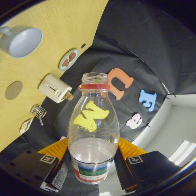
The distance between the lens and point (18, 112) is 36 cm.
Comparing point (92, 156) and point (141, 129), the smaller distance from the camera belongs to point (92, 156).
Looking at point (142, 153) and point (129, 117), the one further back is point (129, 117).
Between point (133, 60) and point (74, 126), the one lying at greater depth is point (133, 60).
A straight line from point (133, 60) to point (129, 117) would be 80 cm long.
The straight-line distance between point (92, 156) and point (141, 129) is 139 cm.
